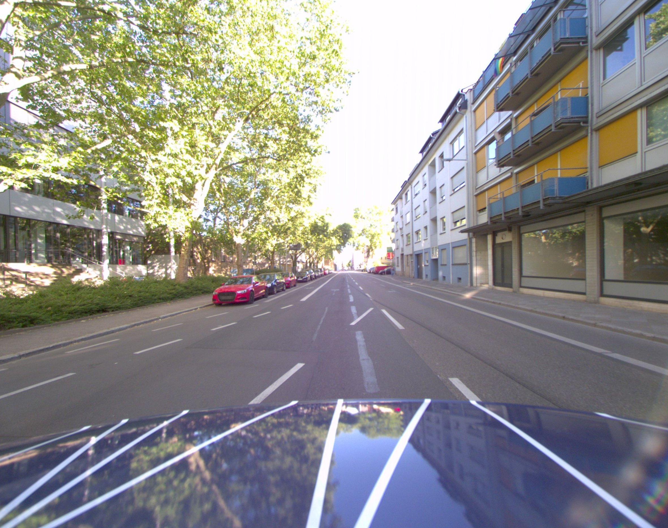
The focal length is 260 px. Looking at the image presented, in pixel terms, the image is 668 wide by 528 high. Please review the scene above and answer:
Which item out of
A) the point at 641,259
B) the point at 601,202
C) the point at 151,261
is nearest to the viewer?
the point at 601,202

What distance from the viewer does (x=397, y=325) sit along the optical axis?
24.2 feet

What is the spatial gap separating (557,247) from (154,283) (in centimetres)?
2090

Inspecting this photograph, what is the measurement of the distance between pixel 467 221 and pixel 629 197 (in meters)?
10.3

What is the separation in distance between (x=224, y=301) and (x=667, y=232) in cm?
2160

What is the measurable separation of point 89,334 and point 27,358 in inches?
72.4

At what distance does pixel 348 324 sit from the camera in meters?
7.62

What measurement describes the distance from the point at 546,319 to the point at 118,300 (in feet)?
51.7

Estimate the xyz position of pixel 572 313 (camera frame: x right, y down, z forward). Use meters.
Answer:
(7.64, 1.58, 7.98)

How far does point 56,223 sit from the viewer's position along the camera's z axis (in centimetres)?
2000

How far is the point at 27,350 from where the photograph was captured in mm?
6074

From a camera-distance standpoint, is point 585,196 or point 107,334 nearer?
point 107,334

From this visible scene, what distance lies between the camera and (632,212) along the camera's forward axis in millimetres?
7593

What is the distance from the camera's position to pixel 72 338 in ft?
23.2

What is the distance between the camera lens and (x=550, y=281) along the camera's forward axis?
10.7 m

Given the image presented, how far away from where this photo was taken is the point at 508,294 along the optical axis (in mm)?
13031

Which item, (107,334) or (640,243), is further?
(640,243)

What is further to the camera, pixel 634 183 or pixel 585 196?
pixel 585 196

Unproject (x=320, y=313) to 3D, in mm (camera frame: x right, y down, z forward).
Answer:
(-480, 1871, 9672)

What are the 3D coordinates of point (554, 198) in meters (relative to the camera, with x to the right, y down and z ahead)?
(7.78, -2.27, 8.90)

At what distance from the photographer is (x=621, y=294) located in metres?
7.90

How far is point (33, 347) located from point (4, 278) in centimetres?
927

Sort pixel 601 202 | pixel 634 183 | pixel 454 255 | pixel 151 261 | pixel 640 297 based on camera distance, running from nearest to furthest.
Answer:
pixel 634 183 < pixel 640 297 < pixel 601 202 < pixel 454 255 < pixel 151 261
